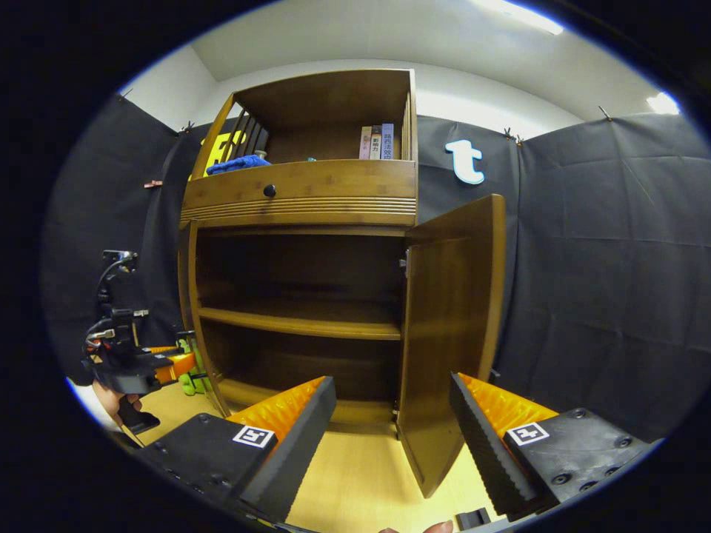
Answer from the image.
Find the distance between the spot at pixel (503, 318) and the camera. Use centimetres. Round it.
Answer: 97 cm
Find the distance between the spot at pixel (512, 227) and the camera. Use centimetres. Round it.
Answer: 96 cm
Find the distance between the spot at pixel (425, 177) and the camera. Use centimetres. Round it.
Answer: 98 cm
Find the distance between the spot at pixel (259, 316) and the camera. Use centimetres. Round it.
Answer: 54 cm
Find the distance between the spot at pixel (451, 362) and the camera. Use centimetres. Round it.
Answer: 21 cm
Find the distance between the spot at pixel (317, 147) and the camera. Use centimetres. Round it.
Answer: 81 cm
